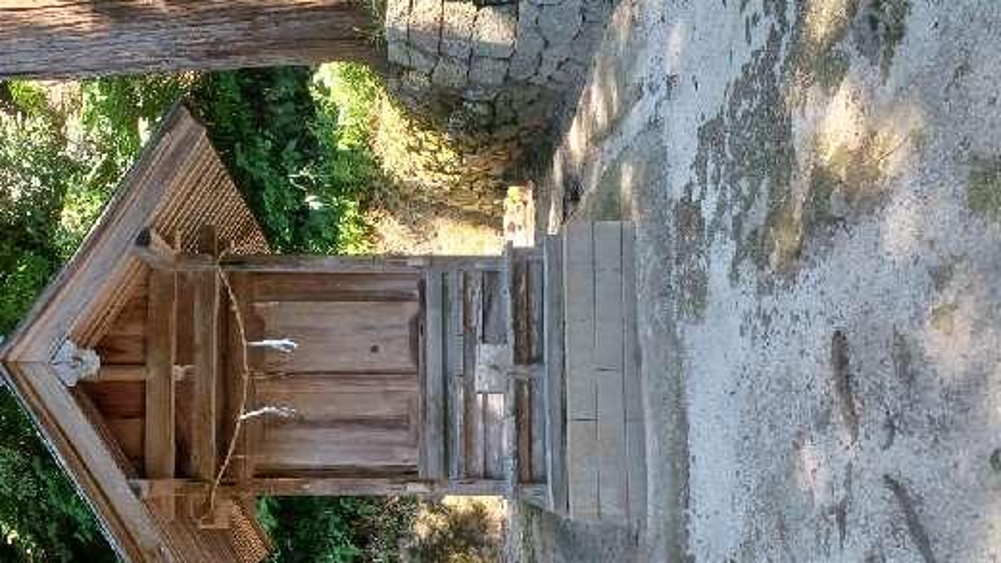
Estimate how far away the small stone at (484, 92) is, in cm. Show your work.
Opposite edges: (464, 92), (499, 94)
Actual size ≈ 19.7 cm
Size in the image = √((499 - 464)² + (94 - 92)²) = 35 px
Focal length ≈ 1070 px
Distance from the camera = focal length · actual size / size in the image = 1070 · 19.7 / 35 = 602.3 cm
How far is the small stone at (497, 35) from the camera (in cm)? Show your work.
Opposite edges: (493, 7), (493, 58)
Actual size ≈ 26.5 cm
Size in the image = 58 - 7 = 51 px
Distance from the camera = focal length · actual size / size in the image = 1070 · 26.5 / 51 = 556.0 cm
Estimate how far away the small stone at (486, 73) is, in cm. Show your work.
Opposite edges: (468, 72), (507, 72)
Actual size ≈ 20.8 cm
Size in the image = 507 - 468 = 39 px
Distance from the camera = focal length · actual size / size in the image = 1070 · 20.8 / 39 = 570.7 cm
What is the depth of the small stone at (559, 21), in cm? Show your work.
Opposite edges: (562, 0), (562, 41)
Actual size ≈ 23.6 cm
Size in the image = 41 - 0 = 41 px
Distance from the camera = focal length · actual size / size in the image = 1070 · 23.6 / 41 = 615.9 cm
